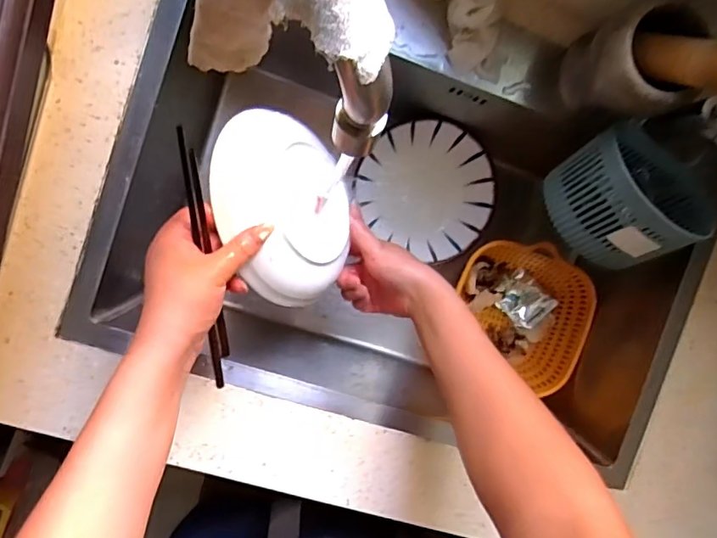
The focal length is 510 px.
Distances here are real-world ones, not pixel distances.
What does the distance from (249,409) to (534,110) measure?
1.590 feet

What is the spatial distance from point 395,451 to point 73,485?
32.0 cm

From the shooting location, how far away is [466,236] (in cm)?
69.3

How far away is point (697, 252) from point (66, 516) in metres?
0.664

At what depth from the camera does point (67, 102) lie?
1.564 ft

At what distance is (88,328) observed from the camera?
50.1 cm

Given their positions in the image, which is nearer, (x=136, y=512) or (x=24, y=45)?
(x=24, y=45)

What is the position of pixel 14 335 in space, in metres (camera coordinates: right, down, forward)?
(-0.331, 0.064, 0.486)

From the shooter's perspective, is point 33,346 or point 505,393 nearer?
point 505,393

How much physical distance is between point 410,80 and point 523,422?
42.3 cm

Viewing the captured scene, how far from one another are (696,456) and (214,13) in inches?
27.35

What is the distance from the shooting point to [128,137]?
1.593 ft

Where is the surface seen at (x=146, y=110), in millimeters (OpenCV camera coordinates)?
(-206, -153, 490)

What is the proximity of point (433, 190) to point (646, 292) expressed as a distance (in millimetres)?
375

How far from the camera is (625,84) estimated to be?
0.448 m

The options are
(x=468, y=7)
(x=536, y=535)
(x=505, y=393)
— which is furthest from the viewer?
(x=468, y=7)

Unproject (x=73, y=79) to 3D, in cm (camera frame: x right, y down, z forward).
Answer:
(-26.8, -17.8, 47.5)

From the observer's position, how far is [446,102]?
2.116 feet

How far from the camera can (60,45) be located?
0.469m

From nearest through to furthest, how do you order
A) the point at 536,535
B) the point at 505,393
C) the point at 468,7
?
the point at 536,535, the point at 505,393, the point at 468,7

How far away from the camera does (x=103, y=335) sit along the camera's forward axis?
513 mm

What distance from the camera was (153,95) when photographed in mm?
489

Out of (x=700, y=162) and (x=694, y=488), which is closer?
(x=700, y=162)
